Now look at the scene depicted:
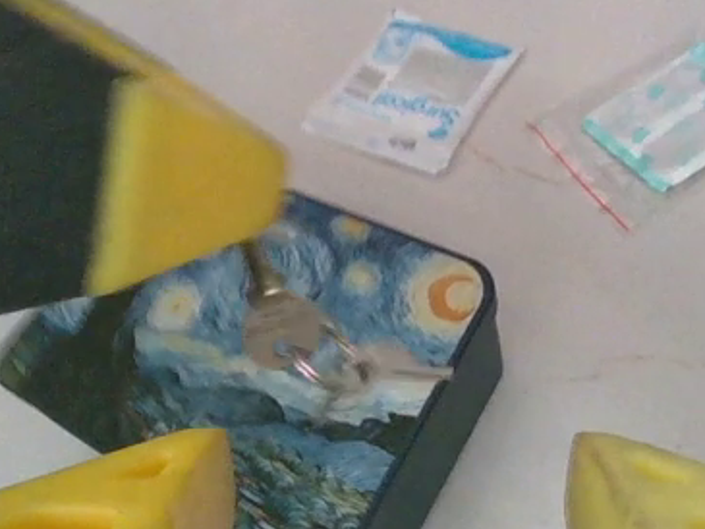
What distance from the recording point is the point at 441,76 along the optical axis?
444 millimetres

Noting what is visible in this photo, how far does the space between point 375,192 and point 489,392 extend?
136mm

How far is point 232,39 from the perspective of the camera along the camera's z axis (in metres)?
0.52

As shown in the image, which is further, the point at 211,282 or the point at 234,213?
the point at 211,282

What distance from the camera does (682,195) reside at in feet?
1.21

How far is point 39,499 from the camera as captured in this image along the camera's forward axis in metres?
0.08

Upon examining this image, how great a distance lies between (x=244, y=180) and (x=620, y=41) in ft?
1.20

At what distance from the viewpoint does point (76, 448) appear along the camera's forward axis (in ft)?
1.23

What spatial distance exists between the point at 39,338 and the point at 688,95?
34.1 centimetres

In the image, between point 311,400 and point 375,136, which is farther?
point 375,136

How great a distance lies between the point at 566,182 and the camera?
389 millimetres

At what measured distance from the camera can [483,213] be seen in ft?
1.28

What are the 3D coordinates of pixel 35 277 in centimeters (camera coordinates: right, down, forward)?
(-4.9, 0.2, 12.0)

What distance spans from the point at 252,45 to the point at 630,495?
0.48 m

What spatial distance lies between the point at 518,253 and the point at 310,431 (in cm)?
15.5

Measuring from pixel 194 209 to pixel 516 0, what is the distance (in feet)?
1.32

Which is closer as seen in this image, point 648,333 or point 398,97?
point 648,333

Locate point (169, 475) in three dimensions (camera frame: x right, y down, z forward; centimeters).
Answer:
(-1.9, 2.1, 8.1)

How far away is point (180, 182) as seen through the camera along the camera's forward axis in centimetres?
12.4

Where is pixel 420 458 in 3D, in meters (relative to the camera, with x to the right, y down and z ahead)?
(0.024, 0.068, 0.274)

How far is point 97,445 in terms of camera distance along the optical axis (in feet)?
0.95

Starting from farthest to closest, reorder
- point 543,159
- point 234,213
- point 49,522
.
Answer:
point 543,159, point 234,213, point 49,522

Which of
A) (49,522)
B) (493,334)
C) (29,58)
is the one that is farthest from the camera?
(493,334)
